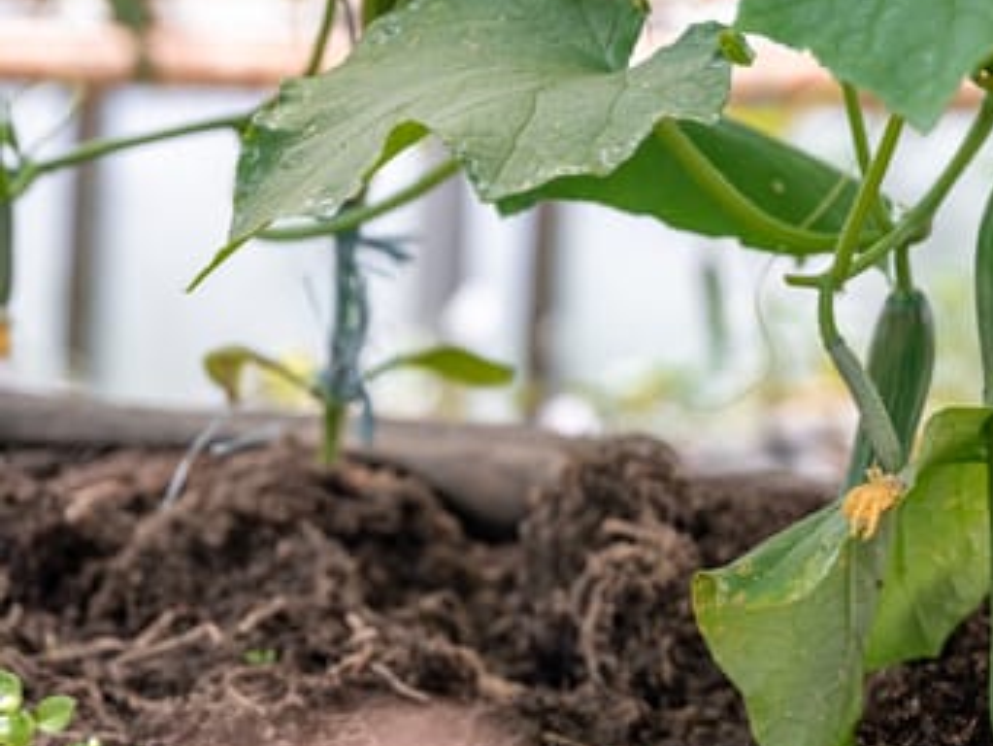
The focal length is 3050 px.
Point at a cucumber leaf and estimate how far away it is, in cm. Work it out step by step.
Position in the image: (479, 88)
Opposite edges: (240, 158), (717, 30)
Apparent span = √((717 − 240)² + (158 − 30)²) = 494 px
True span ≈ 16.9 cm
Depth = focal length × true span ÷ apparent span = 3050 × 16.9 ÷ 494 = 104.3 cm
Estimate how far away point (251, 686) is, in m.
1.276
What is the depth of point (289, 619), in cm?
135.7
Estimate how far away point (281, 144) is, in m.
1.047
